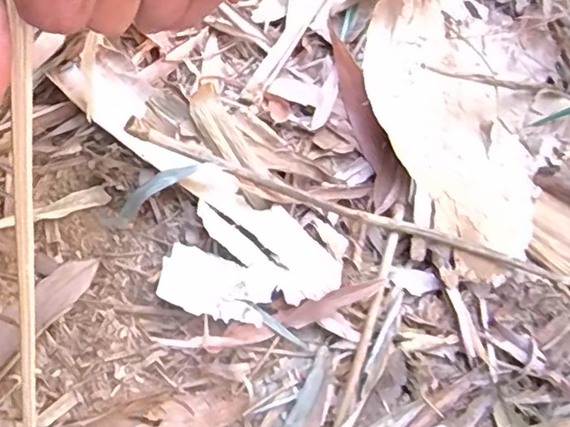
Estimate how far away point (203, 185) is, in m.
0.543
